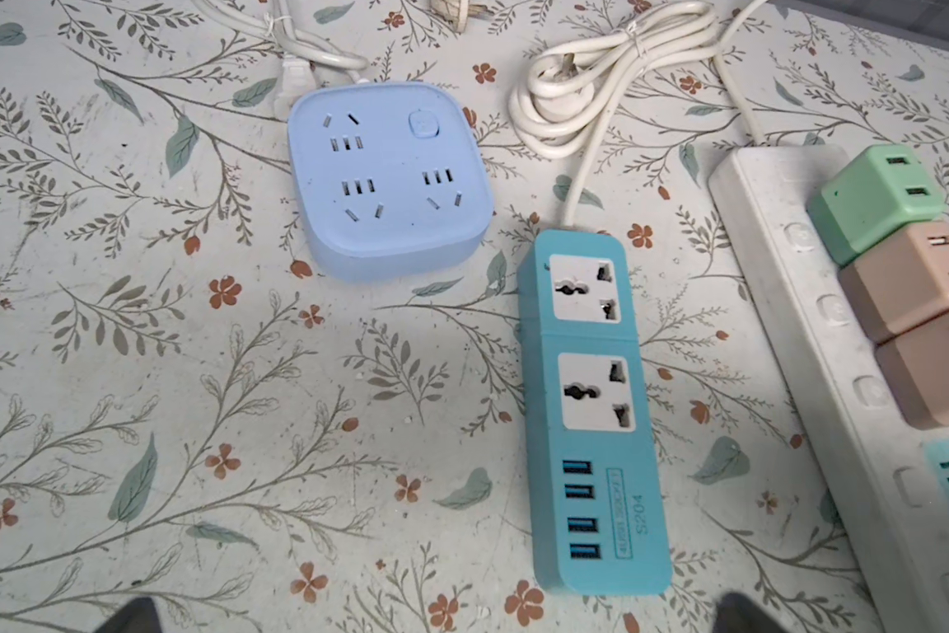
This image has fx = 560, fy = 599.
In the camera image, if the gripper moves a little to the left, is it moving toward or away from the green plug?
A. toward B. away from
B. away from
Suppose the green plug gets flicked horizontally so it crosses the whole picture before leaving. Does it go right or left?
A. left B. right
A. left
